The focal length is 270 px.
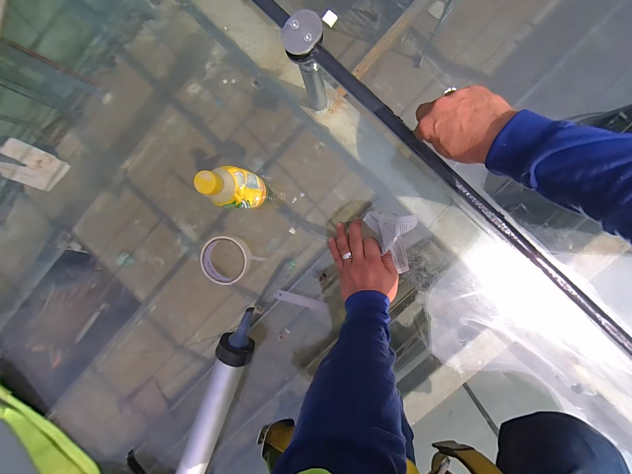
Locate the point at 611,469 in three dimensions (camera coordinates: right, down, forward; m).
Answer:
(0.392, 0.308, 0.352)

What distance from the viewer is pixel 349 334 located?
1.201ft

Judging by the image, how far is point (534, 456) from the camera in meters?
0.385

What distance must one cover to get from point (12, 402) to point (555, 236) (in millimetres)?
1201

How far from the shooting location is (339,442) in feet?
0.705

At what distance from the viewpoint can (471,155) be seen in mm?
302

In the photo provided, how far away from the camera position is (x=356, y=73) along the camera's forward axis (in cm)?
96.1

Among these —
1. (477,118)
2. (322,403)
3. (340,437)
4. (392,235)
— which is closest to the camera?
(340,437)

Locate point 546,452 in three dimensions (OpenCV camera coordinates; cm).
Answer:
(32.9, 30.9, 38.0)

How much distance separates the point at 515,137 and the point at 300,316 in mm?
1297

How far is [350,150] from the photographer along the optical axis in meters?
0.768

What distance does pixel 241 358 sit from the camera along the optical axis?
0.473 meters

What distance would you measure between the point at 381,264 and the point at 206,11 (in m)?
0.897

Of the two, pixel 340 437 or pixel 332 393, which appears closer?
pixel 340 437

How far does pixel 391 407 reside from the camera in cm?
25.6

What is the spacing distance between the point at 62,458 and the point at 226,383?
0.513 metres

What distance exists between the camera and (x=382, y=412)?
247 millimetres

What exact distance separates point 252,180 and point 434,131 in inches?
10.78

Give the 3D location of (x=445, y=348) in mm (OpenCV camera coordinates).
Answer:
(463, 399, 954)

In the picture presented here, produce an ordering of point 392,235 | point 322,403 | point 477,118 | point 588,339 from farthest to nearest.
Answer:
1. point 588,339
2. point 392,235
3. point 477,118
4. point 322,403

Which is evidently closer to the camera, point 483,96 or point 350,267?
point 483,96

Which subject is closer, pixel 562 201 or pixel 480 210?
pixel 562 201

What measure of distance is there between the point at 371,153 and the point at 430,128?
1.487ft
